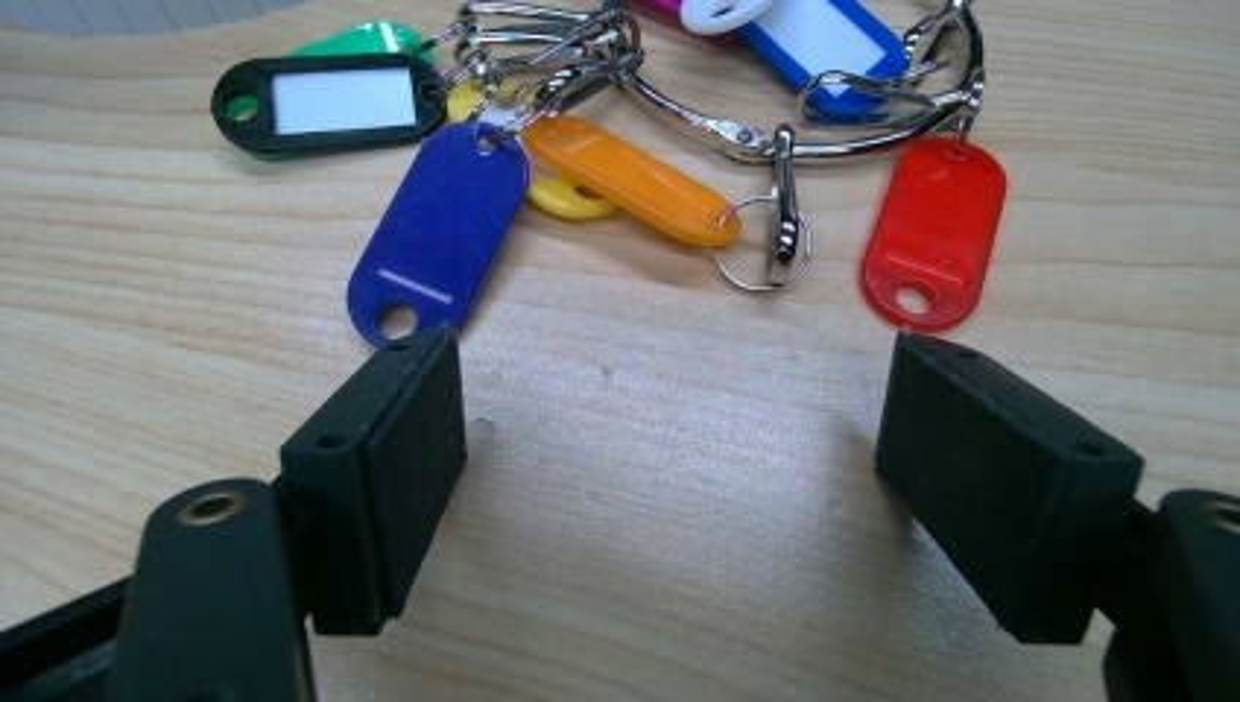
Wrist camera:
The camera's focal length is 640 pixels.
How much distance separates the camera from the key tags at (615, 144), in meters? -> Estimated at 0.124 m.
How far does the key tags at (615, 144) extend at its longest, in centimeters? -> About 4.5 cm.
